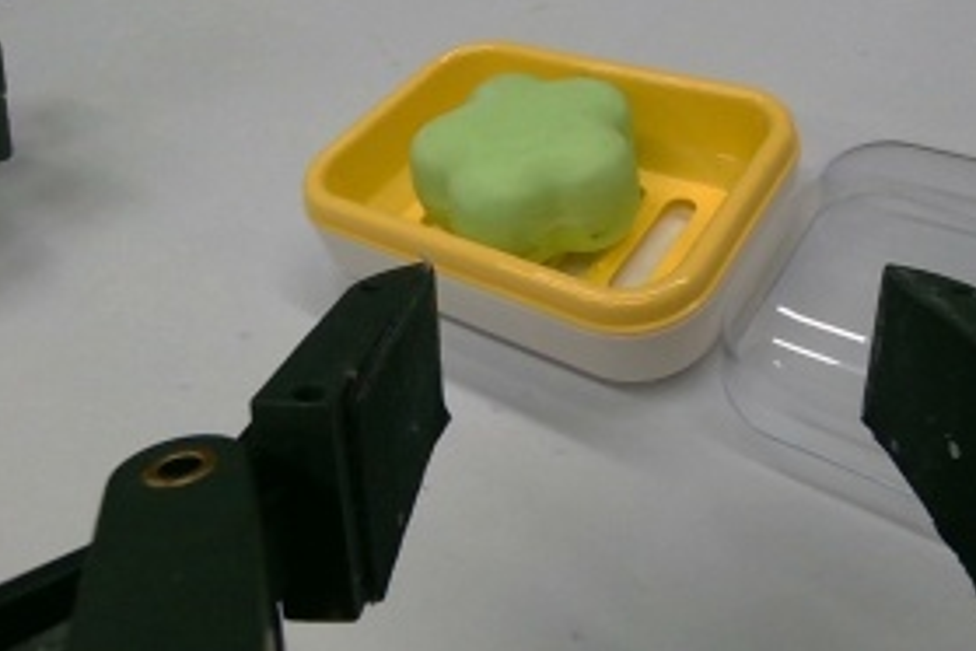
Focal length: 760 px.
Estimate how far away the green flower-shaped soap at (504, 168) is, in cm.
20.8
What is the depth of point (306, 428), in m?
0.063
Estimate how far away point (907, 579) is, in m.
0.156
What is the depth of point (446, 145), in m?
0.205
